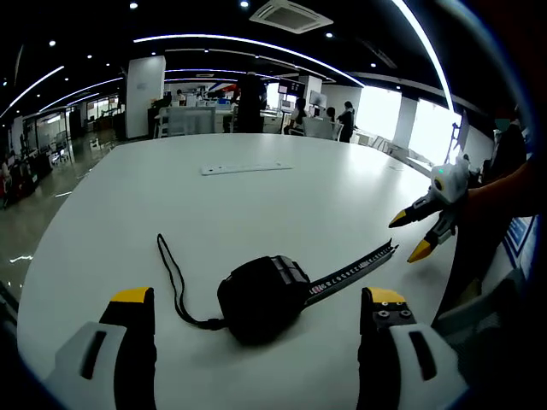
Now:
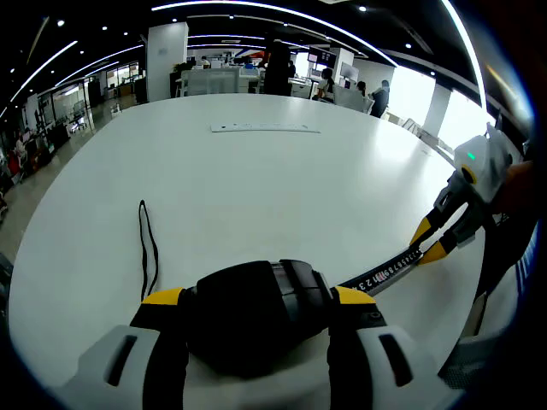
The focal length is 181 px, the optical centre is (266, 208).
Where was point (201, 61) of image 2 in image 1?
[177, 96]
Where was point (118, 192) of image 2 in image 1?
[131, 227]
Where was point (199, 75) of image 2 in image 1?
[176, 112]
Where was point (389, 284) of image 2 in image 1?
[362, 276]
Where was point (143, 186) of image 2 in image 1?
[154, 222]
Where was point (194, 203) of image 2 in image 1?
[203, 234]
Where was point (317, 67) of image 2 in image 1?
[287, 98]
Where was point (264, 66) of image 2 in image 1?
[236, 100]
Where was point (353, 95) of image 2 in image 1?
[322, 122]
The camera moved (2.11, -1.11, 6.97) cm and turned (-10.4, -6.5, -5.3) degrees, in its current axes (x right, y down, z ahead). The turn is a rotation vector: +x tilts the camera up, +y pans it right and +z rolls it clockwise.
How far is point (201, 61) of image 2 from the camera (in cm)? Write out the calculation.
Same point in image 1: (177, 96)
Lens distortion: too large to triangulate
Depth ≈ 421.0 cm
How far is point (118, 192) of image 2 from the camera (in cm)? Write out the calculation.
Same point in image 1: (131, 227)
Lens distortion: too large to triangulate
Depth ≈ 20.8 cm
